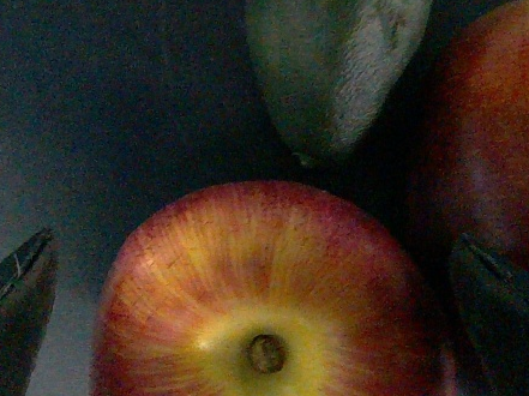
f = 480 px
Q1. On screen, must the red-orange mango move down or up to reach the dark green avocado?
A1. up

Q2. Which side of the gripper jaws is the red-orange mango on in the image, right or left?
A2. right

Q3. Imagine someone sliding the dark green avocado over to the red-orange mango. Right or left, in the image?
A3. right

